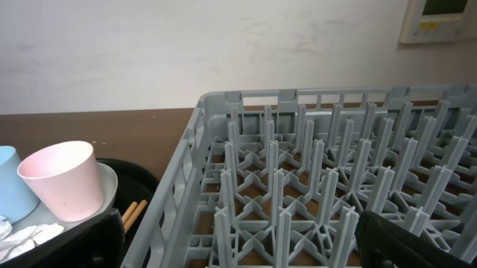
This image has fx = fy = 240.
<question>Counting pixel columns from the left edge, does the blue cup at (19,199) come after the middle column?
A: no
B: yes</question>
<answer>A</answer>
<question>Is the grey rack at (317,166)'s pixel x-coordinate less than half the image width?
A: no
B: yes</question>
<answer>A</answer>
